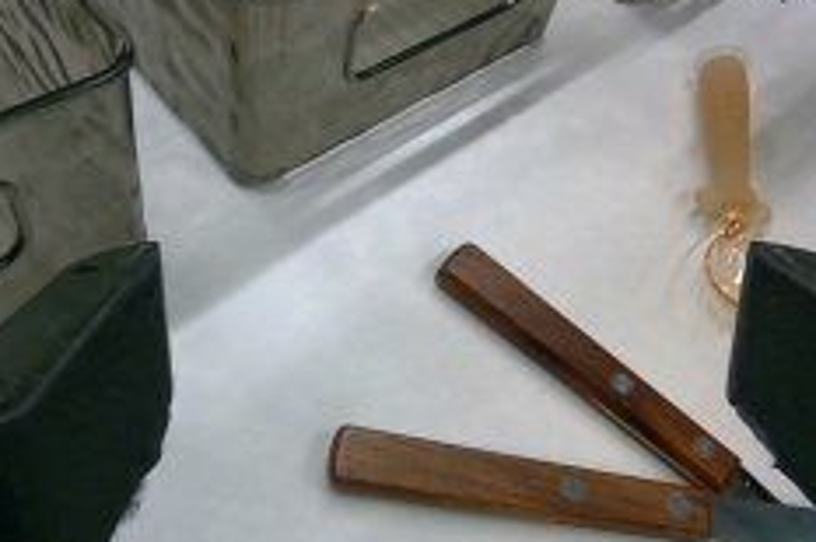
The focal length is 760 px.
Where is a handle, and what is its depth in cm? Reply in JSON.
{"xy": [492, 291], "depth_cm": 22.1}
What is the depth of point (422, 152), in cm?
26.1
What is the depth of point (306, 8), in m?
0.191
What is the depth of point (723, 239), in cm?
25.8
